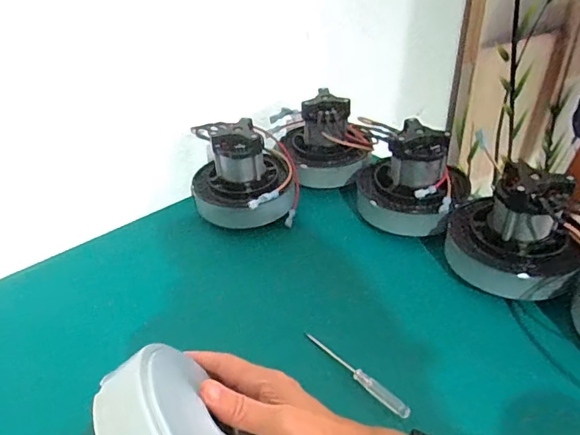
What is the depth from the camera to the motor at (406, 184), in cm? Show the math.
Edge pixels: (413, 117), (413, 237)
Real size parallel to the image plane ~ 13.9 cm
Apparent size = 237 - 117 = 120 px
Focal length ~ 470 px
Distance = focal length * real size / apparent size = 470 * 13.9 / 120 = 54.4 cm
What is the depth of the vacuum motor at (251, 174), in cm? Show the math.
Edge pixels: (243, 117), (243, 230)
Real size parallel to the image plane ~ 14.1 cm
Apparent size = 230 - 117 = 113 px
Distance = focal length * real size / apparent size = 470 * 14.1 / 113 = 58.6 cm
